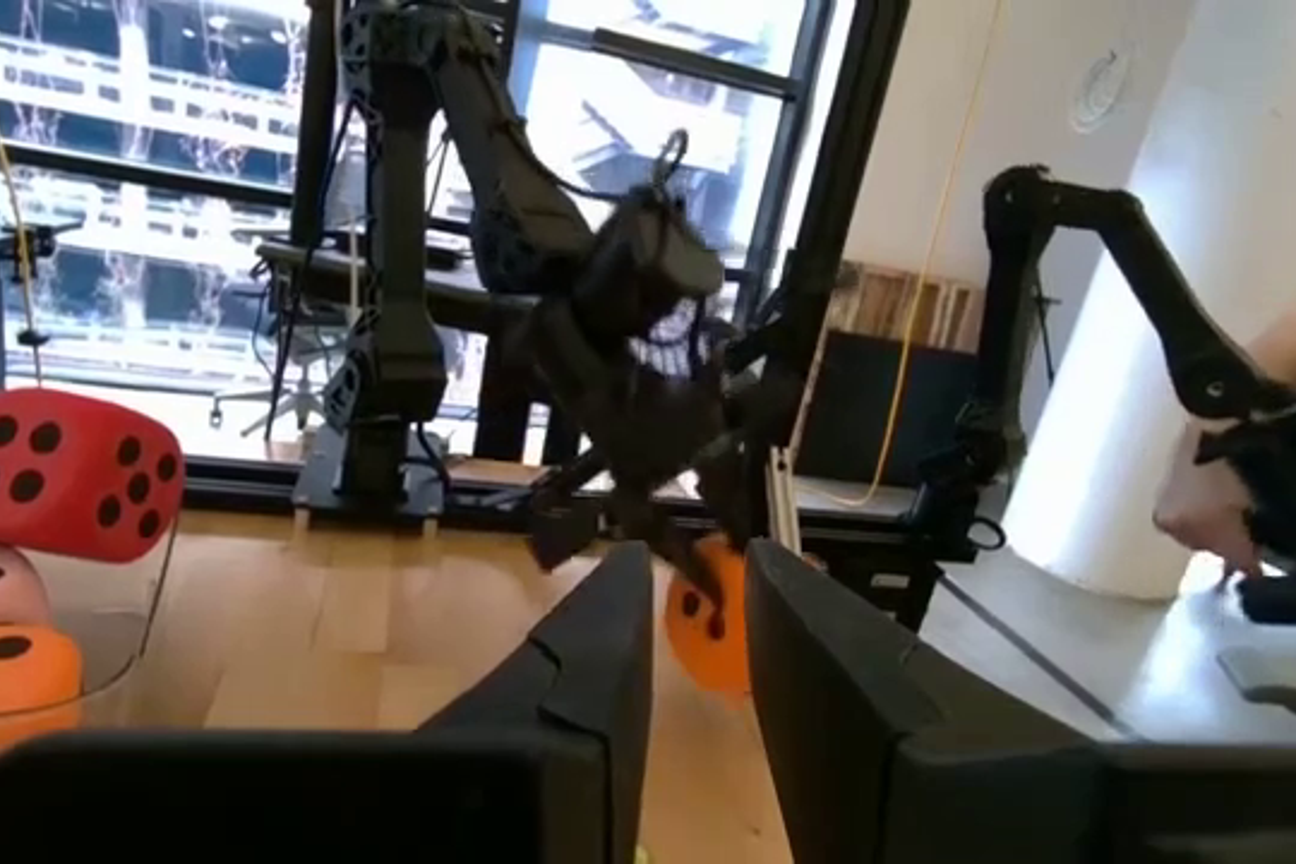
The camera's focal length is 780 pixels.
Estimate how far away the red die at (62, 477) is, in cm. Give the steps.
Actual size ≈ 8.1 cm
Opposite edges: (48, 550), (79, 397)
Apparent size = √((79 - 48)² + (550 - 397)²) = 156 px
Depth = focal length × actual size / apparent size = 780 × 8.1 / 156 = 40.5 cm
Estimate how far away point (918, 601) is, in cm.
84.7
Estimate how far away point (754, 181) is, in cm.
359.0
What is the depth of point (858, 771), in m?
0.07
